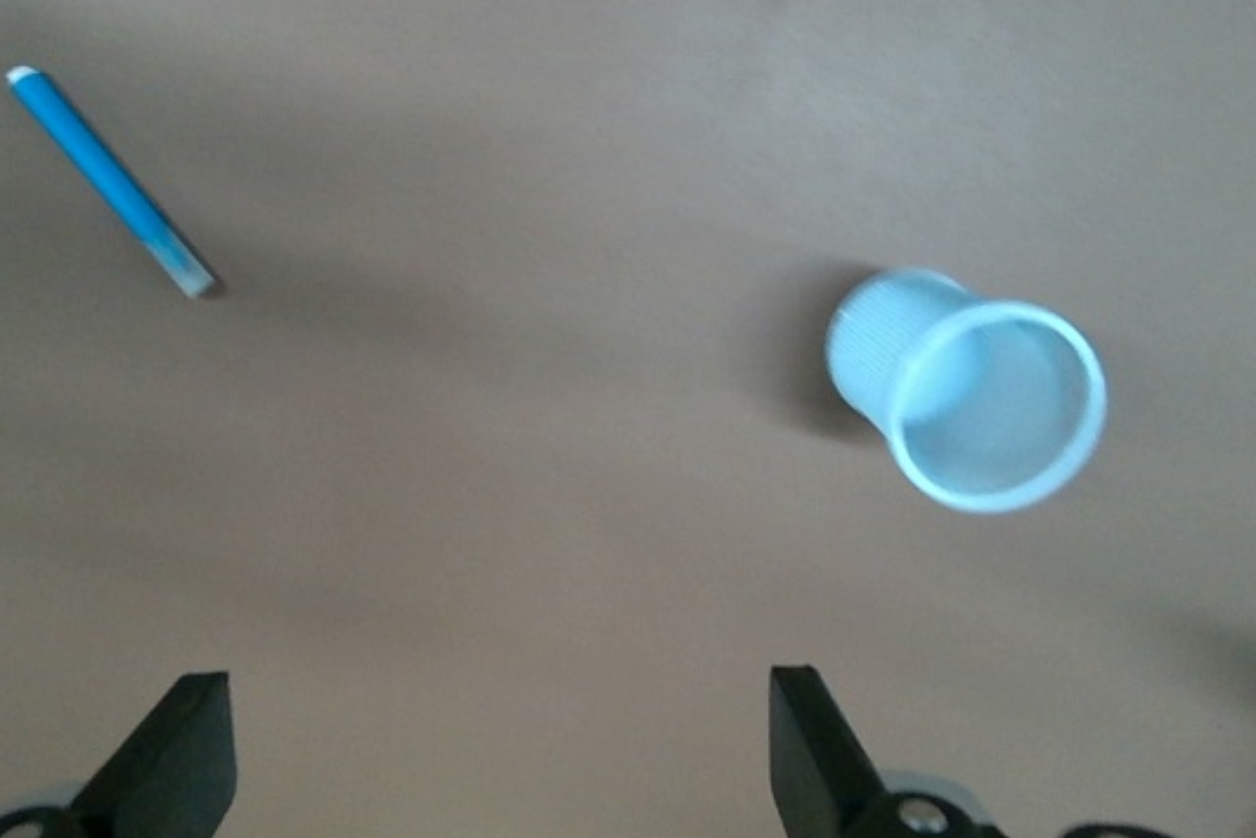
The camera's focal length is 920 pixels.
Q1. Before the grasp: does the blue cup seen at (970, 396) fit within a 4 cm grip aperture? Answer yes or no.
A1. No

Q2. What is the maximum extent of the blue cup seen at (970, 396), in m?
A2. That's around 0.126 m.

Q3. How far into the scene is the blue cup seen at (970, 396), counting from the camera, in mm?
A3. About 465 mm.

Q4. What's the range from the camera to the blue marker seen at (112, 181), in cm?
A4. Maybe 44.1 cm.

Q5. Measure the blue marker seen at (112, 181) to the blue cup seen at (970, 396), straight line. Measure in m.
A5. 0.440 m

